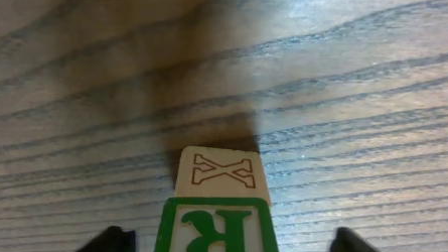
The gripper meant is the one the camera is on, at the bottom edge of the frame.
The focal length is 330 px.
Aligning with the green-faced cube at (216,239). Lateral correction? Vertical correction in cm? 0.0 cm to the left; 1.1 cm up
